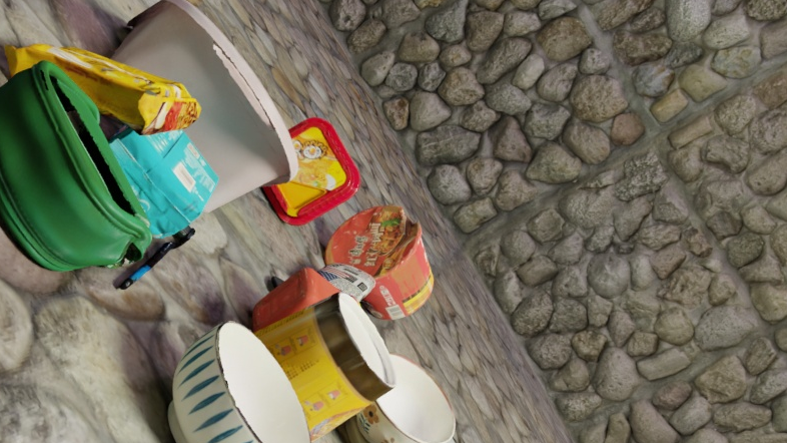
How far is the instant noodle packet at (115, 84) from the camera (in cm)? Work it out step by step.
Opposite edges: (5, 51), (197, 120)
Actual size ~ 15.9 cm
Size in pixels = sqrt((197 - 5)**2 + (120 - 51)**2) = 204 px
Focal length ~ 920 px
Depth = focal length * actual size / size in pixels = 920 * 15.9 / 204 = 71.7 cm
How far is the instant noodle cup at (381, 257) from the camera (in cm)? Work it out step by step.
Opposite edges: (348, 218), (424, 303)
Actual size ~ 15.9 cm
Size in pixels = sqrt((424 - 348)**2 + (303 - 218)**2) = 114 px
Depth = focal length * actual size / size in pixels = 920 * 15.9 / 114 = 128.3 cm
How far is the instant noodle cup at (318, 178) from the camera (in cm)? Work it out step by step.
Opposite edges: (265, 196), (346, 149)
Actual size ~ 12.2 cm
Size in pixels = sqrt((346 - 265)**2 + (196 - 149)**2) = 94 px
Depth = focal length * actual size / size in pixels = 920 * 12.2 / 94 = 119.4 cm
